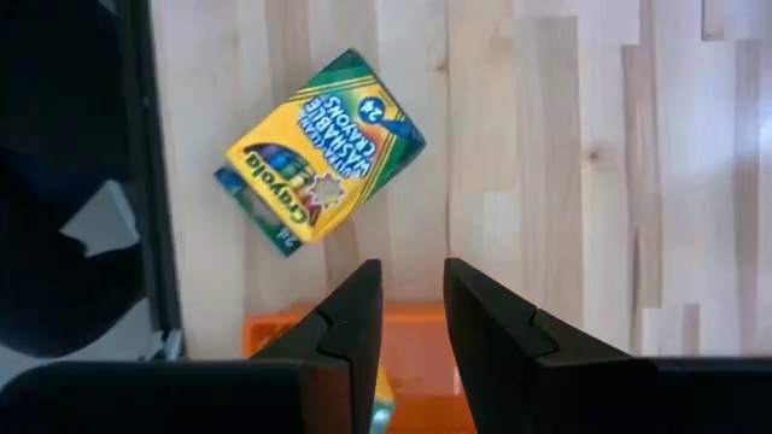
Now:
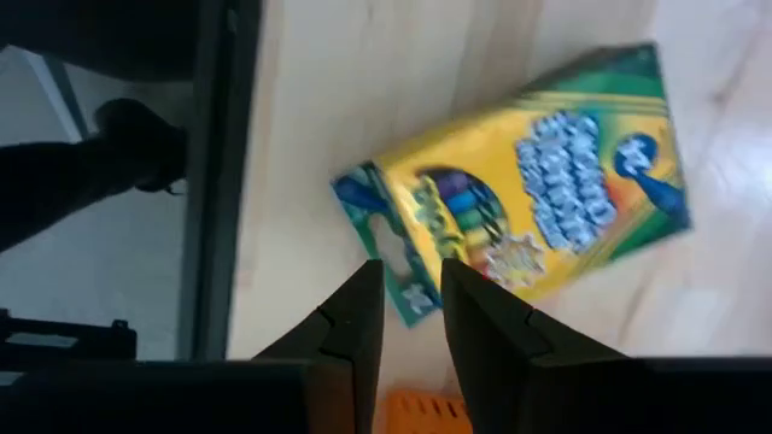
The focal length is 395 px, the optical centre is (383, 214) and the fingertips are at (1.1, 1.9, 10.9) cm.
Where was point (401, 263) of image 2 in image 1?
[270, 216]
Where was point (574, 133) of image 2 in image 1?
[329, 106]
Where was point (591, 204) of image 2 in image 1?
[359, 144]
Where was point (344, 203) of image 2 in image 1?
[225, 185]
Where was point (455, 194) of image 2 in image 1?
[273, 158]
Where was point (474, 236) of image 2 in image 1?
[294, 181]
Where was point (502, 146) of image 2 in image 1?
[290, 124]
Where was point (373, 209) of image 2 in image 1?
[242, 184]
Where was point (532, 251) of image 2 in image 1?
[335, 182]
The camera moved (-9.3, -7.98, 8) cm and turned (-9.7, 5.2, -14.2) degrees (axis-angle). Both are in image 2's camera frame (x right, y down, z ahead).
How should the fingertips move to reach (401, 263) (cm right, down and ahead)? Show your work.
Match in image 1: (270, 216)
Lens distortion: small
Without the rotation = (270, 216) rotated by (9.7, -5.2, 14.2) degrees = (239, 114)
Disparity in x = 239 - 401 = -162 px
Pixels from centre = 239 - 383 = -144 px
Depth = (focal length · move right - pixels from centre · move ahead) / disparity = (395 · (-9.3) - (-144) · 8) / (-162) = (-3673.5 - (-1152)) / (-162) = -2521.5 / (-162) = 15.6 cm
Right of the camera = (x - centre x) · depth / focal length = (401 - 383) · 15.6 / 395 = 0.7 cm
Down from the camera = (y - centre y) · depth / focal length = (263 - 214) · 15.6 / 395 = 1.9 cm
Offset = (right, down, depth) - fingertips = (0.7, 1.9, 15.6) - (1.1, 1.9, 10.9) = (-0.4, 0.0, 4.7) cm
If I closed now, would that point be between the fingertips? no
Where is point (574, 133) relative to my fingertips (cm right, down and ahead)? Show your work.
Match in image 1: (329, 106)
Lens distortion: small
Without the rotation = (329, 106) rotated by (9.7, -5.2, 14.2) degrees = (327, 13)
Disparity in x = 327 - 574 = -247 px
Pixels from centre = 327 - 383 = -56 px
Depth = (focal length · move right - pixels from centre · move ahead) / disparity = (395 · (-9.3) - (-56) · 8) / (-247) = (-3673.5 - (-448)) / (-247) = -3225.5 / (-247) = 13.1 cm
Right of the camera = (x - centre x) · depth / focal length = (574 - 383) · 13.1 / 395 = 6.3 cm
Down from the camera = (y - centre y) · depth / focal length = (133 - 214) · 13.1 / 395 = -2.7 cm
Offset = (right, down, depth) - fingertips = (6.3, -2.7, 13.1) - (1.1, 1.9, 10.9) = (5.2, -4.6, 2.2) cm
If I closed now, would that point be between the fingertips? no
